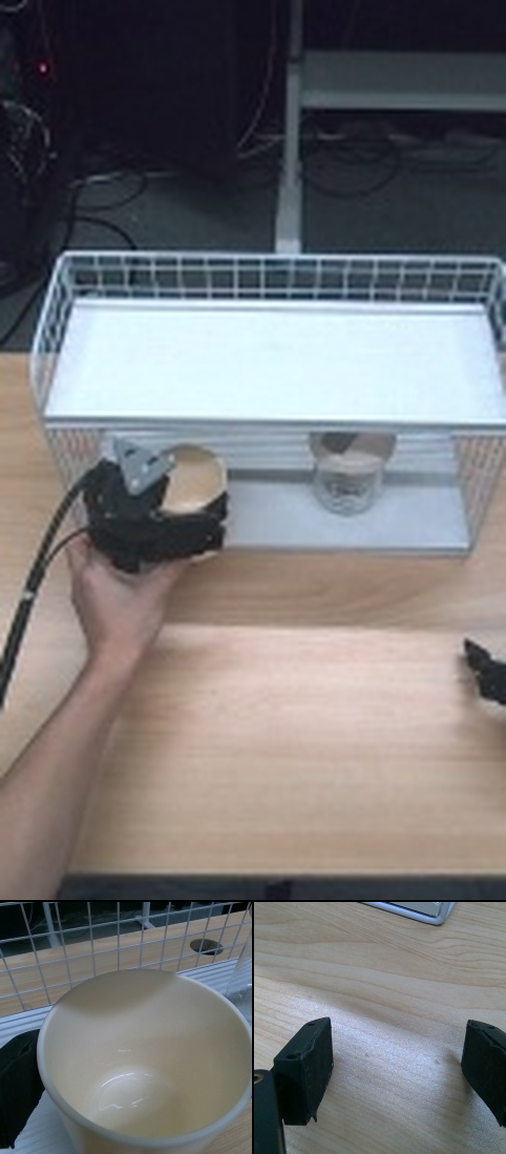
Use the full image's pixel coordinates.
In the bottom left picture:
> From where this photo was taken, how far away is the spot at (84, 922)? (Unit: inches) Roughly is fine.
68 in
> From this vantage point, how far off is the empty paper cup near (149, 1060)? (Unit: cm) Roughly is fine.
14 cm
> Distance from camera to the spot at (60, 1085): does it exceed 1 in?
Yes
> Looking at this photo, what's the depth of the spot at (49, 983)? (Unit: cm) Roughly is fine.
27 cm
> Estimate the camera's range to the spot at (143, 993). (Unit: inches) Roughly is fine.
4 in
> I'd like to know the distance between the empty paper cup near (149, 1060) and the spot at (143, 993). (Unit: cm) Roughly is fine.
5 cm
